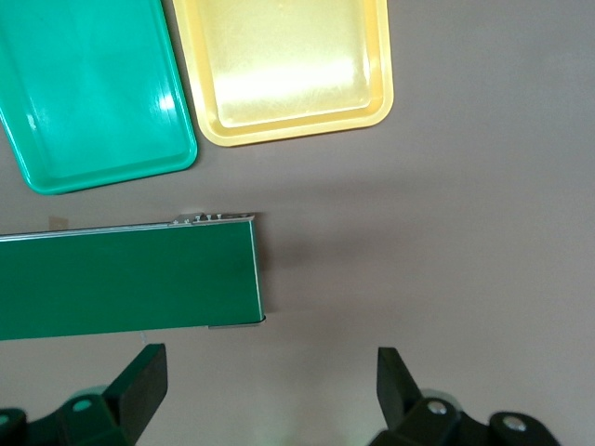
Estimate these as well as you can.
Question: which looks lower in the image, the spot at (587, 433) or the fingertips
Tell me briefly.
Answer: In the image, the spot at (587, 433) appears lower than the fingertips.

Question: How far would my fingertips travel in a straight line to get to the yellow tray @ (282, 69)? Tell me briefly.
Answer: Close to 16.8 in.

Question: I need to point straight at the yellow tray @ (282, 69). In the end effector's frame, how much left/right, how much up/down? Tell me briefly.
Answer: It's 0.4 in left and 9.2 in up.

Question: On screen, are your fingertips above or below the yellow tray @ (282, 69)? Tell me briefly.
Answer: In the camera image, the fingertips are below the yellow tray @ (282, 69).

